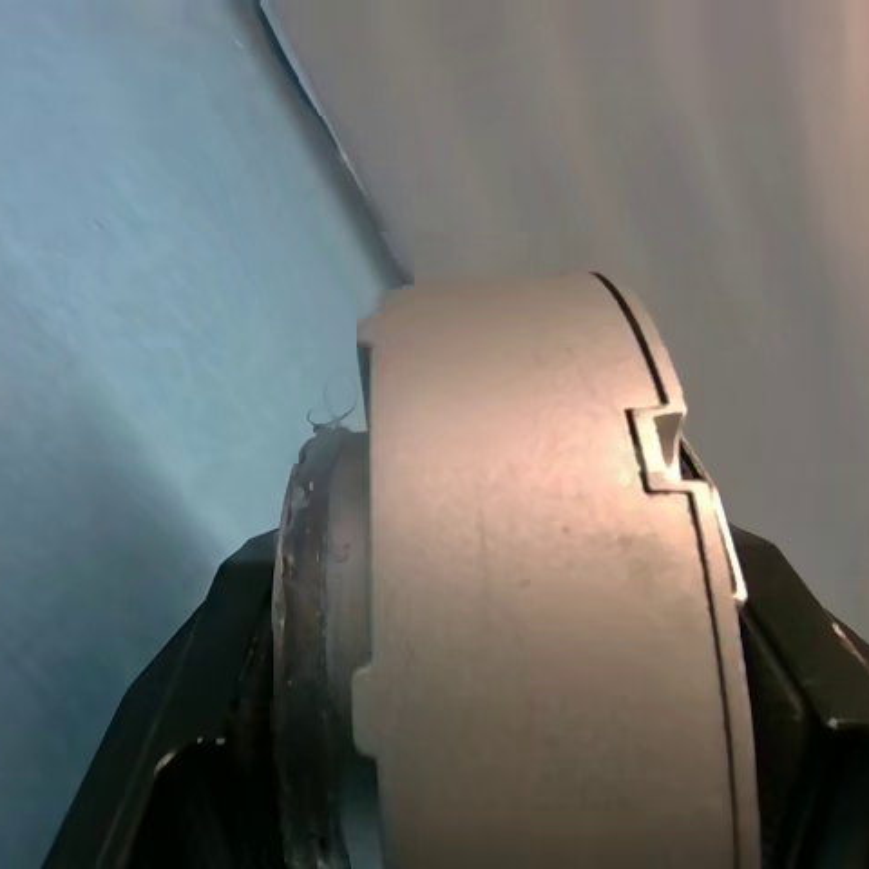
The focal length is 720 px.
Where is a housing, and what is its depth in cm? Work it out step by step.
Pixel: (542, 598)
Endpoints: (372, 592), (727, 565)
Apparent size = √((727 - 372)² + (592 - 565)²) = 356 px
Physical size ≈ 3.2 cm
Distance = focal length × physical size / apparent size = 720 × 3.2 / 356 = 6.5 cm
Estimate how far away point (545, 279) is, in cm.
8.6
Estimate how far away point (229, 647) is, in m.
0.069
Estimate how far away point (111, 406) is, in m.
0.165
